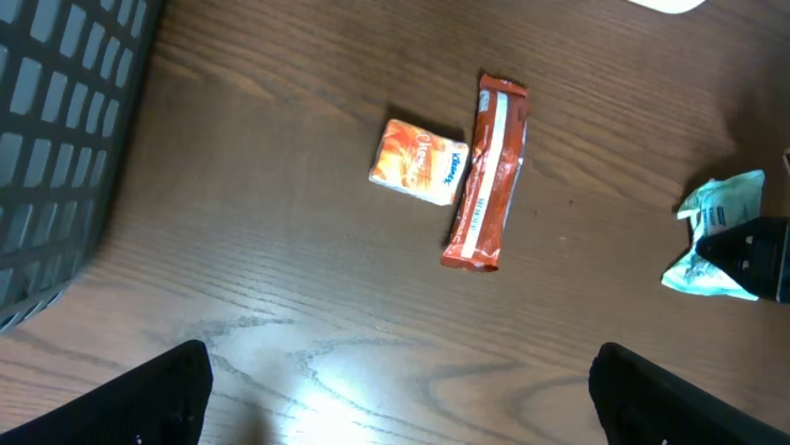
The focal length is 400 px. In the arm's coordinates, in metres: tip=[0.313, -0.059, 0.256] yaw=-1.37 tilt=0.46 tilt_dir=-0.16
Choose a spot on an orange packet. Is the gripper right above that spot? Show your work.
Orange packet: pixel (473, 249)
Spot straight below the gripper: (345, 252)
Error right in the image: about 0.108 m
Error up in the image: about 0.006 m
Image right, in the arm's axes = (cos(yaw), sin(yaw)) = (cos(-1.37), sin(-1.37)) = (0.199, -0.980)
Image up, in the arm's axes = (-sin(yaw), cos(yaw)) = (0.980, 0.199)
Move = error right * image right + error up * image up = 0.108 * (0.199, -0.980) + 0.006 * (0.980, 0.199) = (0.027, -0.105) m
New position = tip + move = (0.313, -0.059) + (0.027, -0.105) = (0.340, -0.164) m
Distance to move = sqrt(0.027^2 + (-0.105)^2) = 0.108 m
Lined up (within 0.02 m)? 0.108 >= 0.02, so no
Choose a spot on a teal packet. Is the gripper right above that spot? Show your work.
Teal packet: pixel (722, 204)
Spot straight below the gripper: (345, 252)
Error right in the image: about 0.361 m
Error up in the image: about 0.049 m
Image right, in the arm's axes = (cos(yaw), sin(yaw)) = (cos(-1.37), sin(-1.37)) = (0.199, -0.980)
Image up, in the arm's axes = (-sin(yaw), cos(yaw)) = (0.980, 0.199)
Move = error right * image right + error up * image up = 0.361 * (0.199, -0.980) + 0.049 * (0.980, 0.199) = (0.120, -0.344) m
New position = tip + move = (0.313, -0.059) + (0.120, -0.344) = (0.433, -0.403) m
Distance to move = sqrt(0.120^2 + (-0.344)^2) = 0.364 m
Lined up (within 0.02 m)? 0.364 >= 0.02, so no
